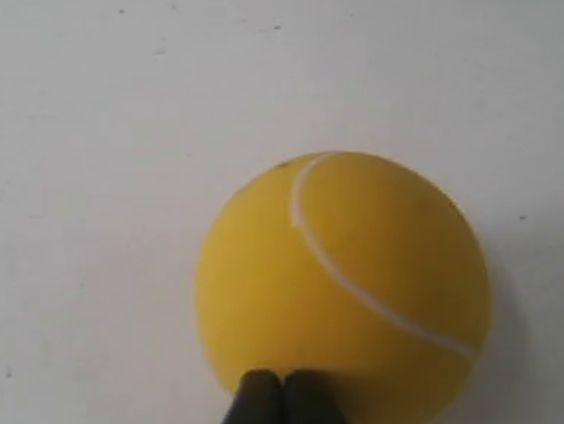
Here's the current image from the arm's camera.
Of the ball at <343, 295> and the spot at pixel <134, 370>, the one nearer the lens is the ball at <343, 295>.
Of the spot at pixel <229, 12> and the spot at pixel <498, 163>, the one nearer the lens is the spot at pixel <498, 163>.
Of the spot at pixel <444, 112> and the spot at pixel <374, 341>, the one nearer the lens is the spot at pixel <374, 341>.
Measured in 3D, the distance from the ball at <343, 295> to the spot at pixel <374, 341> is 9 millimeters.
The range from the camera to the spot at pixel <66, 134> is 204 millimeters.
From the look of it, the spot at pixel <557, 19> is 225 millimeters from the camera.
